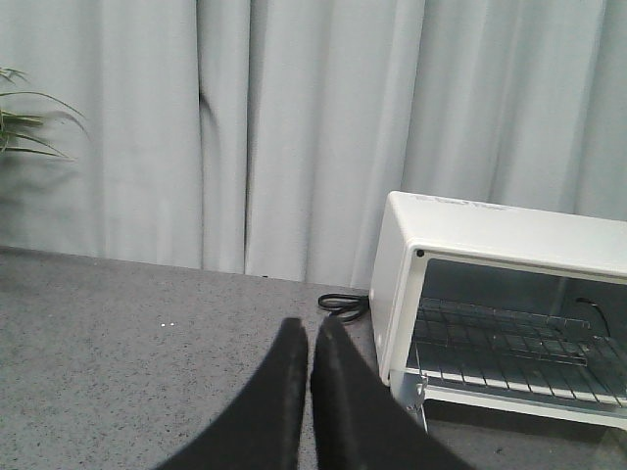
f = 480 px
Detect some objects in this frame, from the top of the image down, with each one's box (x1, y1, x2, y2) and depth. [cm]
white curtain: [0, 0, 627, 287]; 74.9 cm
green plant: [0, 68, 82, 159]; 74.7 cm
white toaster oven: [369, 192, 627, 430]; 72.2 cm
black power cord: [317, 294, 369, 323]; 74.3 cm

